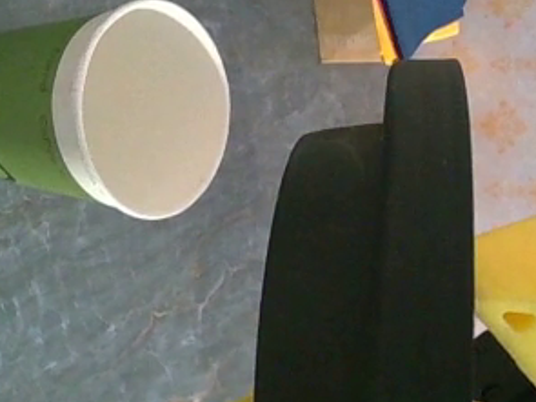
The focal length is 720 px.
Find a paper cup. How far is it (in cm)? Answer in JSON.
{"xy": [108, 108], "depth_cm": 26.5}
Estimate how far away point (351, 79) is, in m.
0.68
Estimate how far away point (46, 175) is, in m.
0.27
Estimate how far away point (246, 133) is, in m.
0.53
